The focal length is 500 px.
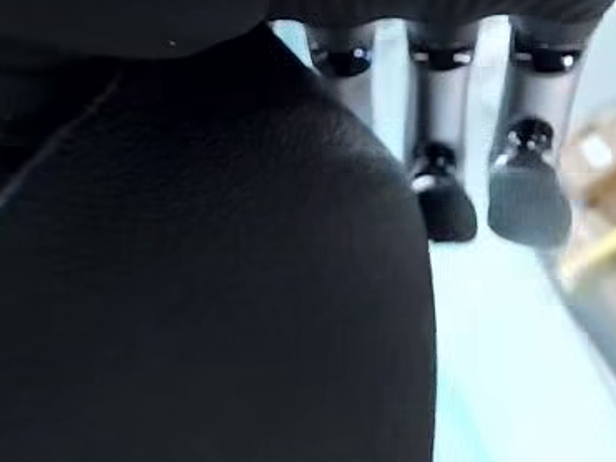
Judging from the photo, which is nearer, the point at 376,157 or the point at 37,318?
the point at 37,318

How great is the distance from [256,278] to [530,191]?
79 mm

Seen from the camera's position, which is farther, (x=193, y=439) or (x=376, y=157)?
(x=376, y=157)

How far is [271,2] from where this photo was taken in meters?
0.065

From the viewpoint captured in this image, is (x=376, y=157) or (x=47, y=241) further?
(x=376, y=157)

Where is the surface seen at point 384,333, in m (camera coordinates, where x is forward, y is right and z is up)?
(0.076, 0.012, -0.016)

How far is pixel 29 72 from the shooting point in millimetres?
55

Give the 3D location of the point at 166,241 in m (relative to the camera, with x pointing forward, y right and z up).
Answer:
(0.059, -0.016, -0.001)

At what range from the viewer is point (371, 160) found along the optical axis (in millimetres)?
80

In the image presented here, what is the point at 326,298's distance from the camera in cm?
7.0

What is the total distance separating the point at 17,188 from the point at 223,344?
2.7 cm

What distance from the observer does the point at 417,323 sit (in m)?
0.082

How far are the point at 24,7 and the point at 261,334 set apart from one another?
0.137 ft

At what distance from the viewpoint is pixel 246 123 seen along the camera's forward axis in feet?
0.222

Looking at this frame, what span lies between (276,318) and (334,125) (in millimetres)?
31

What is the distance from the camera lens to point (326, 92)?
8.0 centimetres

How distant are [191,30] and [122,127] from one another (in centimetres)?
1.4

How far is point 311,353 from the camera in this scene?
2.66 inches

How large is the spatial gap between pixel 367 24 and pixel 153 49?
0.050 metres

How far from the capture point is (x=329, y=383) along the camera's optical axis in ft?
0.225

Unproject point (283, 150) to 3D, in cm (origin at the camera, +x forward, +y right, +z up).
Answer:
(7.0, -0.3, 1.1)
